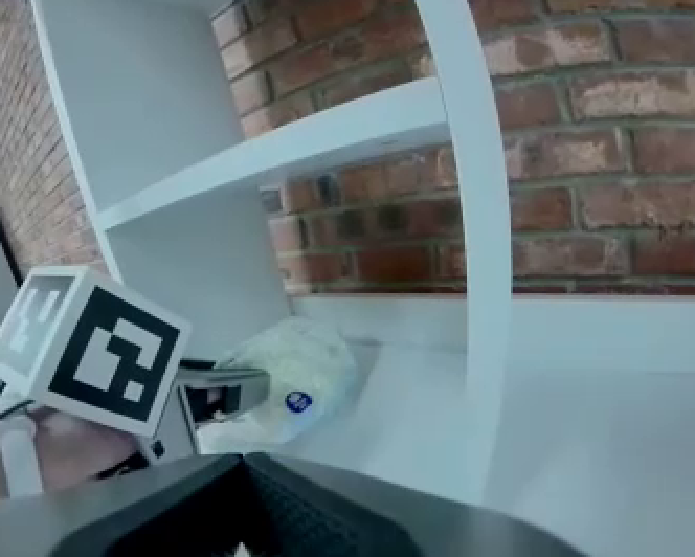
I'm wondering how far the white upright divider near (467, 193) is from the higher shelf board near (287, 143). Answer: approx 72 millimetres
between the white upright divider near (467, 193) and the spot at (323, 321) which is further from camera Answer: The spot at (323, 321) sits farther back.
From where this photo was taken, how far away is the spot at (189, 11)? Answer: About 293 millimetres.
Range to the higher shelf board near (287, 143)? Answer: The higher shelf board near (287, 143) sits about 125 millimetres away.
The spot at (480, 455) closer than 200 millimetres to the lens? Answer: Yes.
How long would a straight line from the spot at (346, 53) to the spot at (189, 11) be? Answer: The distance is about 205 millimetres.
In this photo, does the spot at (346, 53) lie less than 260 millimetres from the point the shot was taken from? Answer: No.
